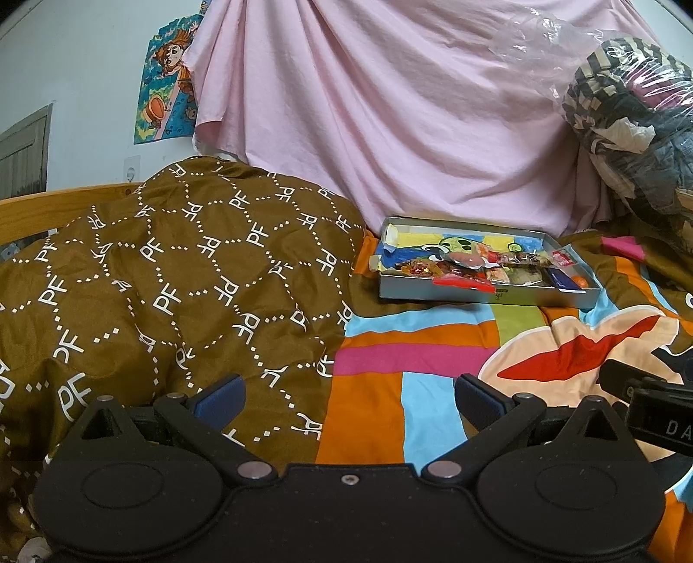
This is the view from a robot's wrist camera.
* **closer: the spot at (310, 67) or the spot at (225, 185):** spot at (225, 185)
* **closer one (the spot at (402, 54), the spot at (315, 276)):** spot at (315, 276)
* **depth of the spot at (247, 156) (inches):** 22.9
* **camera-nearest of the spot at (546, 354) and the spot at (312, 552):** spot at (312, 552)
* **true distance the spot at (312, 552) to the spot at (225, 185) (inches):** 19.6
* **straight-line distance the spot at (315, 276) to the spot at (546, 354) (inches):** 12.5
